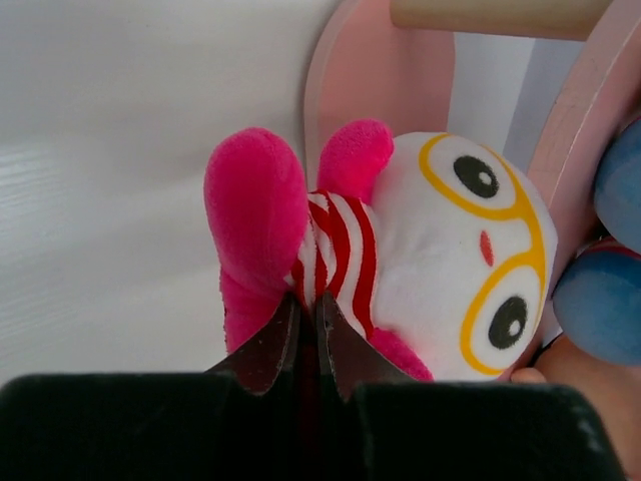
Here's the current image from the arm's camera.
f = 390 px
### Estimate the distance from the camera to point (631, 275). Give it in mm.
246

### please estimate depth for point (291, 174)
Give it in mm.
123

### Distance from point (631, 275) to point (280, 81)? Give it in mm.
266

### Depth to point (113, 58), please. Give it in mm.
206

### Which is farther from the spot the photo was taken from, point (280, 81) or point (379, 306)?
point (280, 81)

### How far from the camera would you say point (635, 146) is? Give it in mm.
195

### Find the distance between point (82, 117) and the camera. Give it in mm.
207

